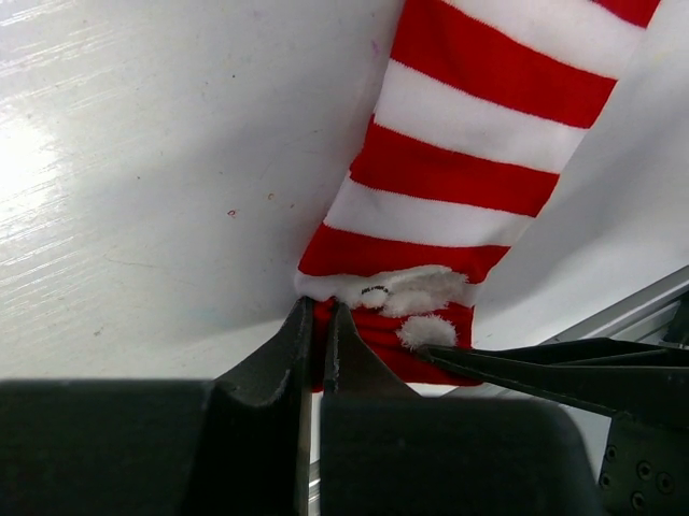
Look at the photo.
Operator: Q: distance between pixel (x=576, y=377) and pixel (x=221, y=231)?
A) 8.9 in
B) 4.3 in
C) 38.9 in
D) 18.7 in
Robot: B
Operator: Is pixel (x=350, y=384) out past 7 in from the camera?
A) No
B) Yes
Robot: A
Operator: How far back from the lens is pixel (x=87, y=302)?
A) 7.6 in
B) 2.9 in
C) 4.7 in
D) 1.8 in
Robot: C
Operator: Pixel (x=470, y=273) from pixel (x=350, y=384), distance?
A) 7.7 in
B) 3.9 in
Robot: B
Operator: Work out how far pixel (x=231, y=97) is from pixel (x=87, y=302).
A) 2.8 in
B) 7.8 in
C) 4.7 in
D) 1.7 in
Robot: A
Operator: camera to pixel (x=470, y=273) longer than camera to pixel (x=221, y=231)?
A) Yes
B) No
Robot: A
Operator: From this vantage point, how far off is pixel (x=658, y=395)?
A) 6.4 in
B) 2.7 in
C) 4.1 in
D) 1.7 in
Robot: C
